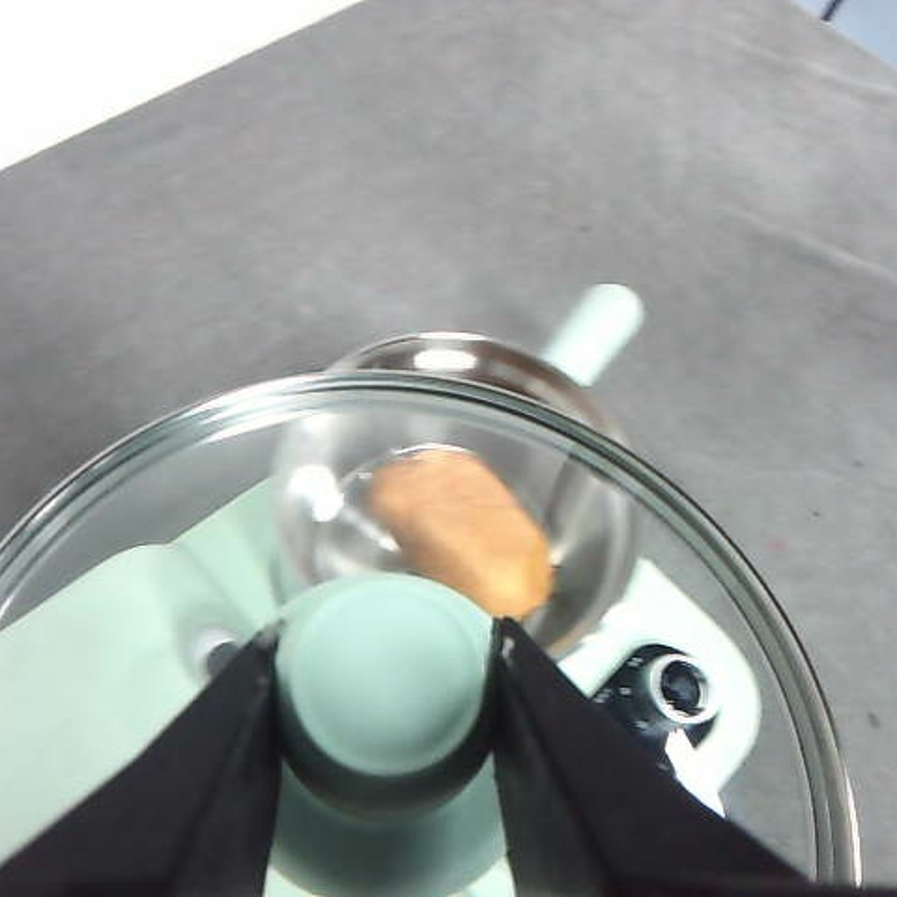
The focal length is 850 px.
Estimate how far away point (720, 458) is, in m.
0.537
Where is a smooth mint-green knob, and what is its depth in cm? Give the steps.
Pixel: (382, 654)
Endpoints: (384, 574), (384, 810)
Size in the image = 810 − 574 = 236 px
True size ≈ 2.9 cm
Distance from the camera = focal length × true size / size in the image = 850 × 2.9 / 236 = 10.4 cm
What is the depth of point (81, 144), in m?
0.597
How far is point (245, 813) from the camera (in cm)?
9.6
